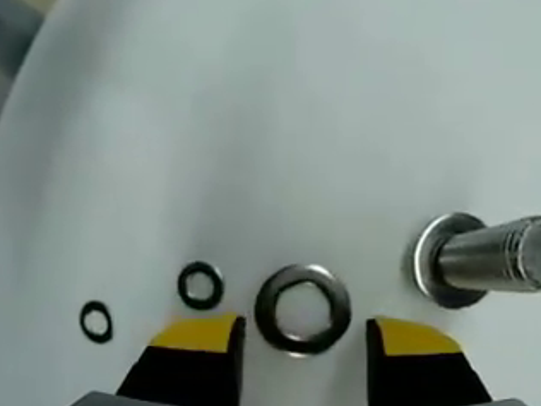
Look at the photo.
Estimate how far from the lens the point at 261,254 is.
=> 14.0 centimeters
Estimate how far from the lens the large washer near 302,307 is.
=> 13.4 centimeters
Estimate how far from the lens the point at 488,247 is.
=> 8.3 centimeters
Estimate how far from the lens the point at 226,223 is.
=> 14.3 centimeters
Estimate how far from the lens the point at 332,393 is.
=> 12.7 centimeters
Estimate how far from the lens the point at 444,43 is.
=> 14.8 centimeters
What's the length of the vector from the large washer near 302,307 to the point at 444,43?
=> 13.6 centimeters
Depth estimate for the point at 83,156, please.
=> 15.6 centimeters
